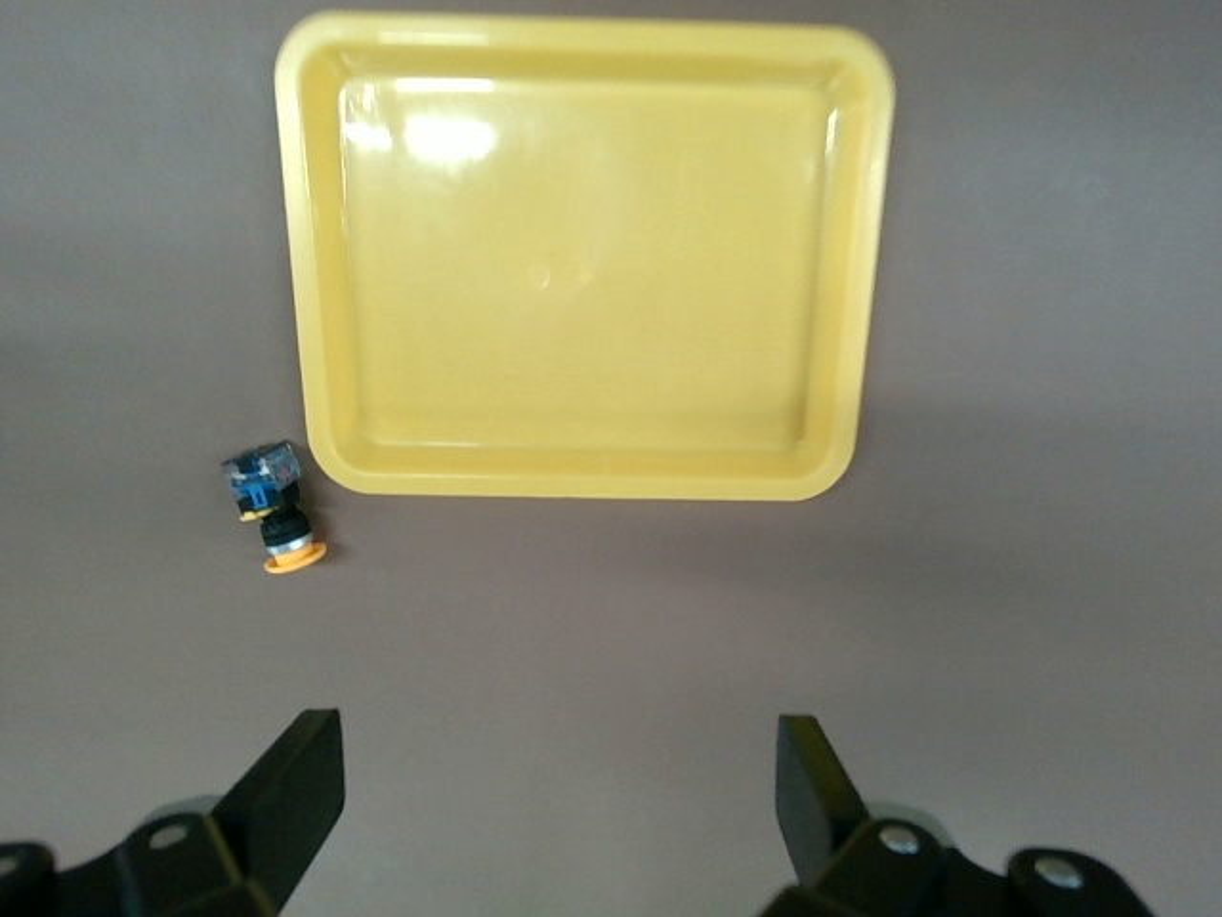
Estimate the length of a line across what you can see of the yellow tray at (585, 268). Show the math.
Actual size ~ 33.5 cm
Edge pixels: (291, 250), (875, 269)
Size in pixels = sqrt((875 - 291)**2 + (269 - 250)**2) = 584 px
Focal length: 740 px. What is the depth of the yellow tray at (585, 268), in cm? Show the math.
Depth = focal length * actual size / size in pixels = 740 * 33.5 / 584 = 42.4 cm
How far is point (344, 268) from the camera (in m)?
0.442
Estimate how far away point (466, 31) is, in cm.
39.1
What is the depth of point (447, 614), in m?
0.510
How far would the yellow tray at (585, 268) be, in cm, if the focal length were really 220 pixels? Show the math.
Depth = focal length * actual size / size in pixels = 220 * 33.5 / 584 = 12.6 cm
